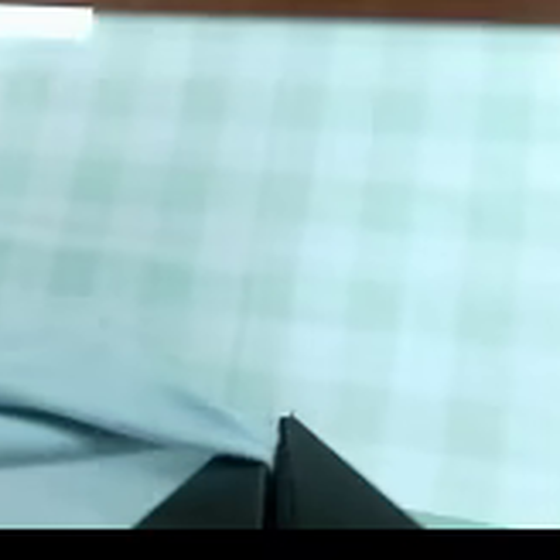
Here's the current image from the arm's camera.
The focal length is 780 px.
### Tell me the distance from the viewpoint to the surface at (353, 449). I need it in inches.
21 inches

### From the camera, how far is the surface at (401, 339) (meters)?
0.55 meters

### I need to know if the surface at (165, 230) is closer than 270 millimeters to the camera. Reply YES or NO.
NO

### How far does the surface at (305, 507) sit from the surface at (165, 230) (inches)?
18 inches

